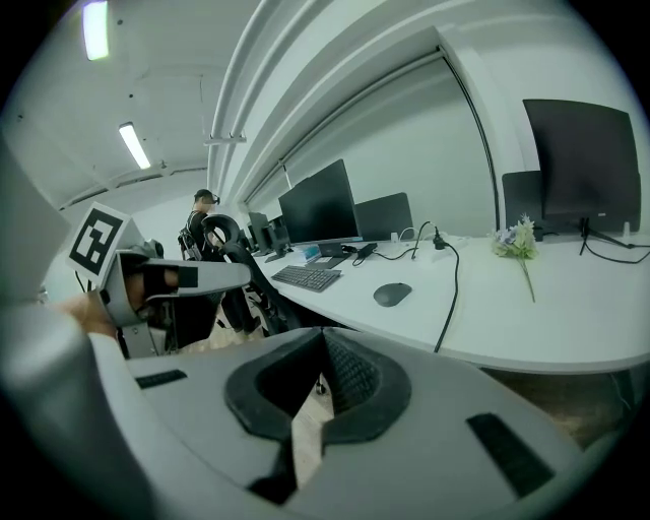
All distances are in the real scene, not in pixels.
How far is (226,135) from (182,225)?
273.4 centimetres

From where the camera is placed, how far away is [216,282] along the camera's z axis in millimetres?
116

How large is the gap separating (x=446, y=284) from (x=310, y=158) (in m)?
1.480

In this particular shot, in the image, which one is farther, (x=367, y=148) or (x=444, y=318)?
(x=367, y=148)

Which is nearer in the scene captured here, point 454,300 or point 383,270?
point 454,300

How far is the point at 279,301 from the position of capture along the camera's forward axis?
0.673 meters

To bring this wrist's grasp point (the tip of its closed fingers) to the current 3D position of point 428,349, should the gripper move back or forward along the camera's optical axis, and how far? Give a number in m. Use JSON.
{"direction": "forward", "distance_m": 0.109}

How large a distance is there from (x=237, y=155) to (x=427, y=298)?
2.493 meters

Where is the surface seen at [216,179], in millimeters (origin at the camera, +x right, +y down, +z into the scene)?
(-1743, -1235, 2036)

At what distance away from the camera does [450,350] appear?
18.8 cm

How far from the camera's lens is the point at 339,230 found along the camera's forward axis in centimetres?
64.2

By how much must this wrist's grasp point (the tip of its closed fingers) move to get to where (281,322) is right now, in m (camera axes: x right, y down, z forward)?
(-0.230, 0.316, 0.687)

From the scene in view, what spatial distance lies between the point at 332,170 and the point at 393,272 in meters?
0.452

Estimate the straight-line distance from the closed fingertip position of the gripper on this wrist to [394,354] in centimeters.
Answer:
5.8

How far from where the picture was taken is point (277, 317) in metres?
0.790

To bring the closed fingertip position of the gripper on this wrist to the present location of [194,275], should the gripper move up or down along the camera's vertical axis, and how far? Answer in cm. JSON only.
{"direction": "up", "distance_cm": 3.6}

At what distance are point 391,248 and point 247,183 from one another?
7.652ft

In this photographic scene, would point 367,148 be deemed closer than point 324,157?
Yes

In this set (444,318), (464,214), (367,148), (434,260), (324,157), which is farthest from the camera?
(324,157)

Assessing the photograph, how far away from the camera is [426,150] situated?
684mm

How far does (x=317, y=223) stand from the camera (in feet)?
2.402

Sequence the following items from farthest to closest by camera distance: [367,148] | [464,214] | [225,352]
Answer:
[367,148] → [464,214] → [225,352]

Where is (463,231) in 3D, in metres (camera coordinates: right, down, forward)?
(0.804, -0.142, 0.706)

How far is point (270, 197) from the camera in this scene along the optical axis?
214.7cm

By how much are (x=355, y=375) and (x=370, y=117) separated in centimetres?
126.3

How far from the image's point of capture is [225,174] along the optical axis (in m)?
1.854

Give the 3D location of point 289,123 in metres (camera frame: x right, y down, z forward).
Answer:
(-0.291, -1.109, 1.037)
